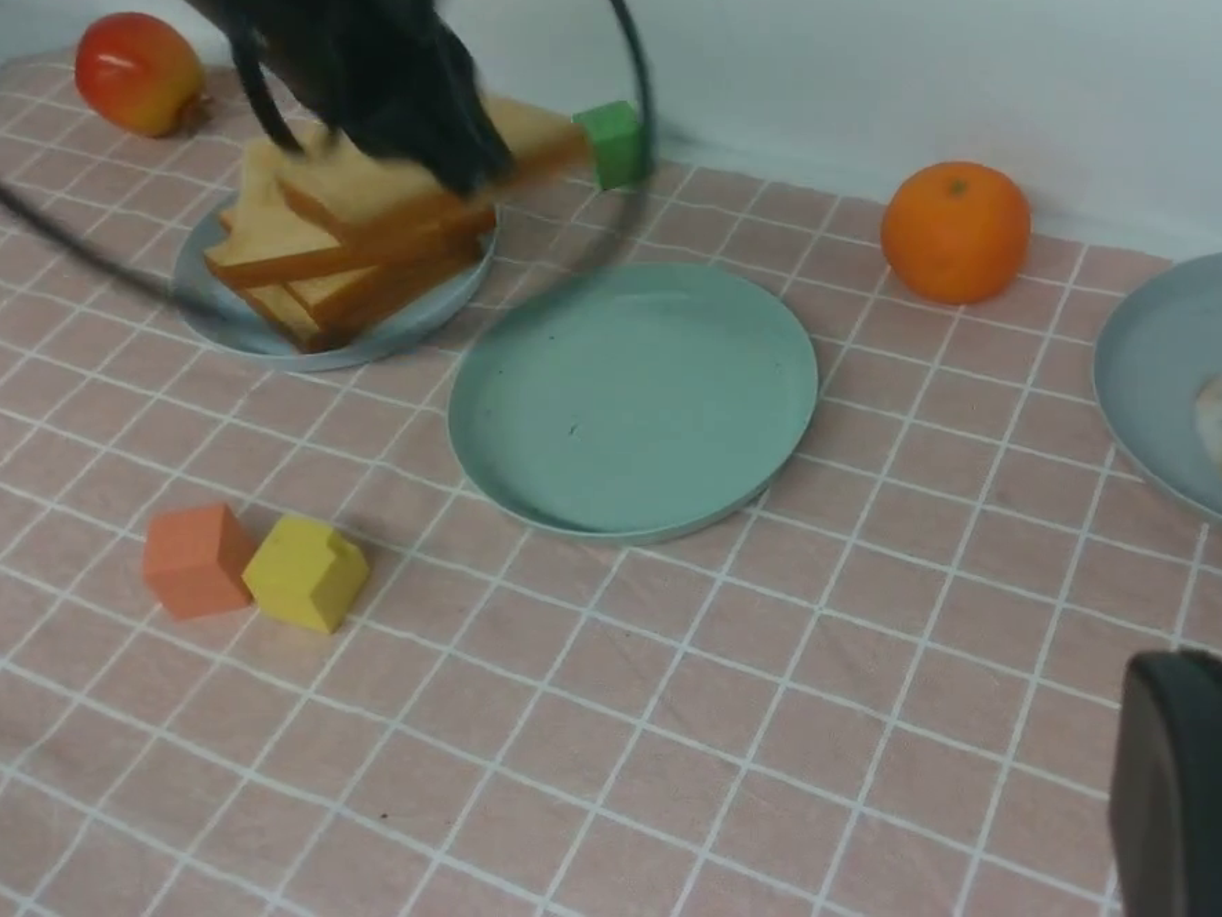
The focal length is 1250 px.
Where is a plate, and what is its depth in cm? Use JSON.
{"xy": [639, 381], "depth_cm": 65.5}
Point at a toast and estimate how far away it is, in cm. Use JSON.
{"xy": [368, 197], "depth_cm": 63.6}
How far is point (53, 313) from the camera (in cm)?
74.4
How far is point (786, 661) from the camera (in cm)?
53.8
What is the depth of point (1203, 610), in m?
0.536
